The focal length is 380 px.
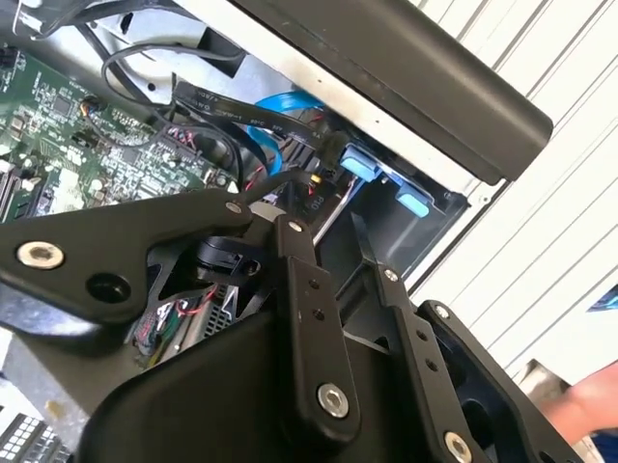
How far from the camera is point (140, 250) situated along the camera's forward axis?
0.080 metres

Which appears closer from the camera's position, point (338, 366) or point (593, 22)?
point (338, 366)

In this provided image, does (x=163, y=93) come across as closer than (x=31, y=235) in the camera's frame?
No

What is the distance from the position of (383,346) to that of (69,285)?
73 millimetres

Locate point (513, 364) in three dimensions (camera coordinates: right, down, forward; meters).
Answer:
(0.239, 0.156, 0.441)

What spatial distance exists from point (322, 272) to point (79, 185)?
0.975ft

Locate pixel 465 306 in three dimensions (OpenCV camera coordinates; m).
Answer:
(0.167, 0.081, 0.401)

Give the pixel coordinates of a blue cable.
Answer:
[281, 106]

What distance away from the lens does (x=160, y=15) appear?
0.650ft

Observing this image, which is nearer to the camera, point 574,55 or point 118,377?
point 118,377

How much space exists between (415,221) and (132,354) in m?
0.175

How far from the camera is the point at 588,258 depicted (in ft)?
1.237

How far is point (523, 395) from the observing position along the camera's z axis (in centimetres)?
9.4

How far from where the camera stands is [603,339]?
0.554 m

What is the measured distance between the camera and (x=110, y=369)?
0.067 meters

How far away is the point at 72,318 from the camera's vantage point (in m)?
0.063

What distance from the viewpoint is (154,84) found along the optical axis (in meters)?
0.300

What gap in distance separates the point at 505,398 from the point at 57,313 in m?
0.096
